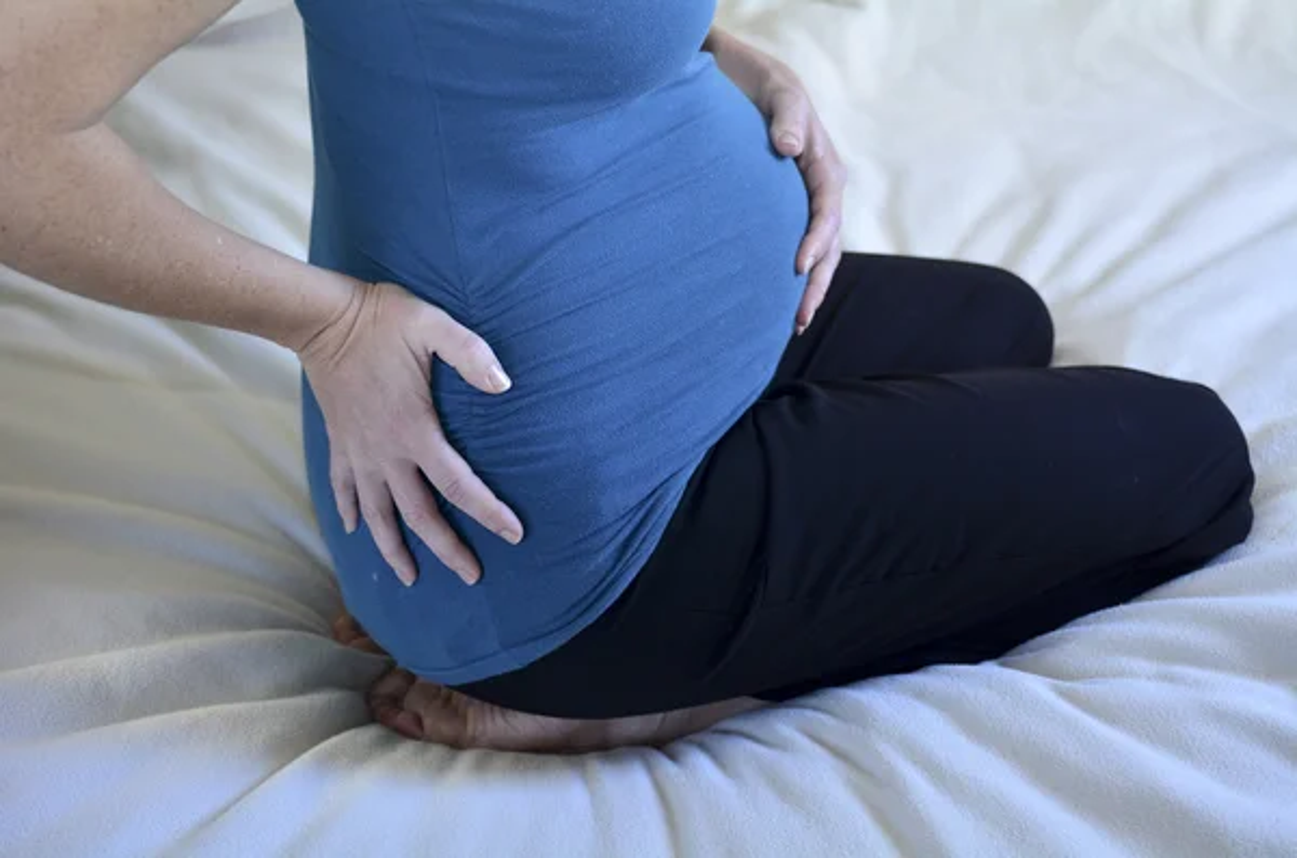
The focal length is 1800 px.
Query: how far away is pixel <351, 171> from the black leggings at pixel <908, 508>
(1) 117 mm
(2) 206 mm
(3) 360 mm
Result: 3
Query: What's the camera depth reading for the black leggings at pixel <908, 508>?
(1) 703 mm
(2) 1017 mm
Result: 2
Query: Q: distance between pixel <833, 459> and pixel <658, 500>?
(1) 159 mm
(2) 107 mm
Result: 2
